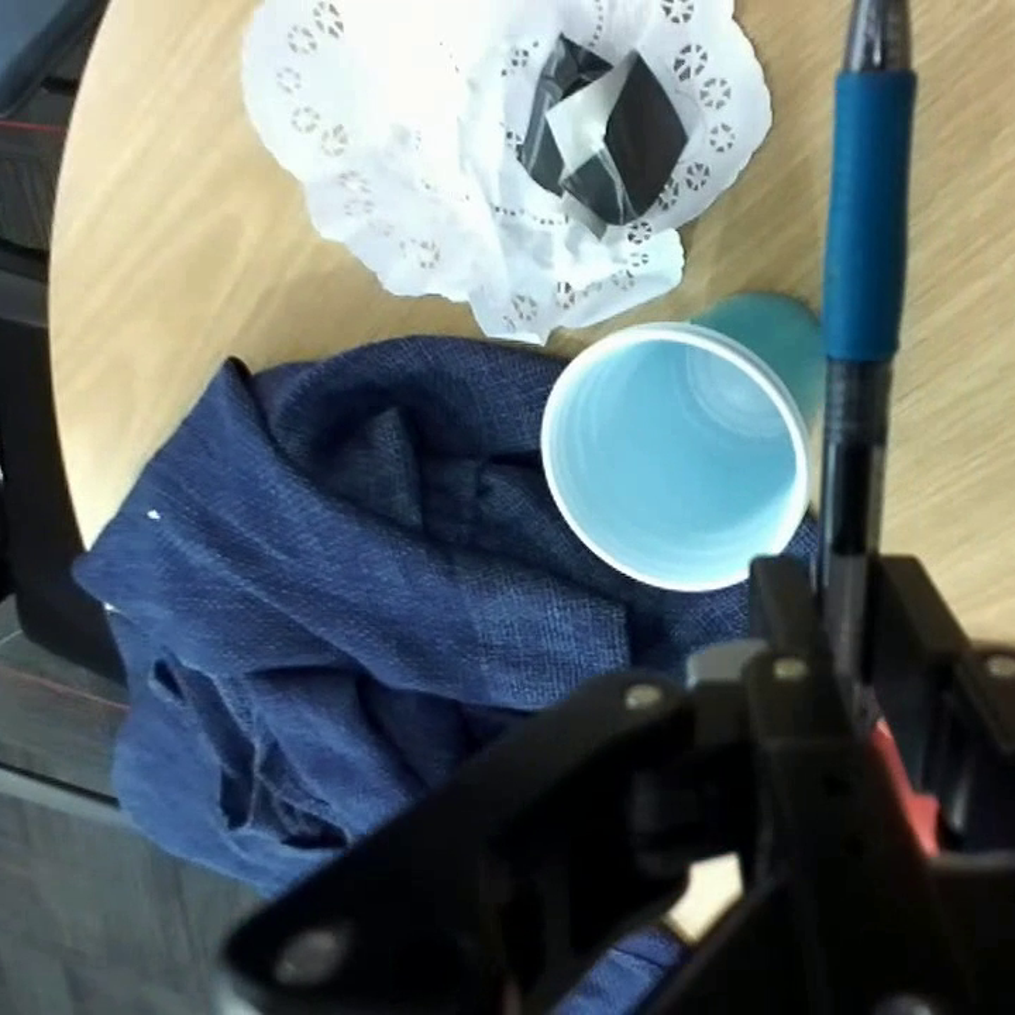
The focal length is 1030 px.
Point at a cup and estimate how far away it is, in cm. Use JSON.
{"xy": [684, 399], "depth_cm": 45.7}
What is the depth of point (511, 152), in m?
0.464
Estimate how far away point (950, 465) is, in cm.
44.6
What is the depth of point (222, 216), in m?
0.562
